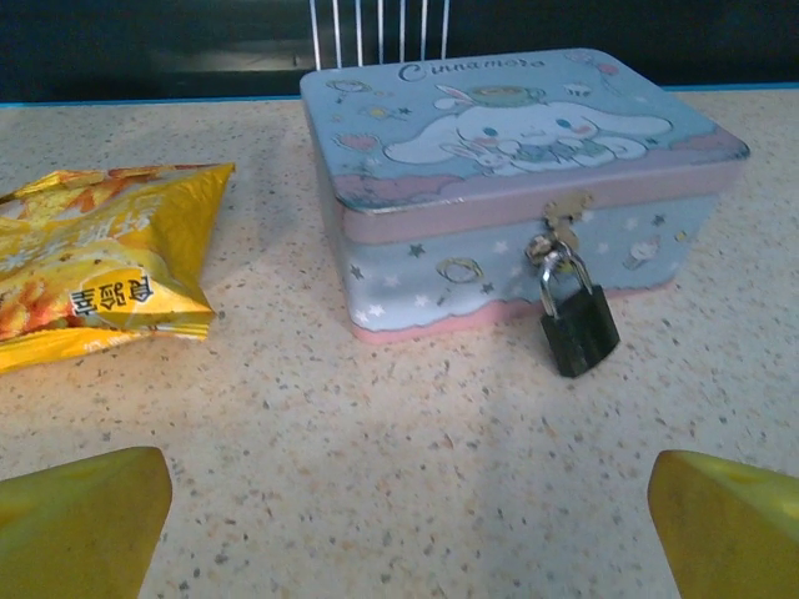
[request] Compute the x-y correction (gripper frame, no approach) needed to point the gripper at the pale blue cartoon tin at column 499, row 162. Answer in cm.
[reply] Shift 3.5 centimeters to the right and 3.4 centimeters up.
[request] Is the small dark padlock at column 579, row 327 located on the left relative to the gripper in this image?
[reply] No.
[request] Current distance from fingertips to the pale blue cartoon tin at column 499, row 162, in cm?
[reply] About 13.5 centimeters.
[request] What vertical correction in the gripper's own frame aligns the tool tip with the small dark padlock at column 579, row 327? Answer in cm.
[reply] In the gripper's own frame, the vertical correction needed to align with the small dark padlock at column 579, row 327 is 2.8 centimeters down.
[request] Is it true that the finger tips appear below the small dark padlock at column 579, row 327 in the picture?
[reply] Yes.
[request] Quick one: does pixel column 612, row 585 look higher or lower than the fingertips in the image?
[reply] Pixel column 612, row 585 is lower in the image.
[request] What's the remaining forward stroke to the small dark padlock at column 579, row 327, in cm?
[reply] 10.5 centimeters along the approach axis.
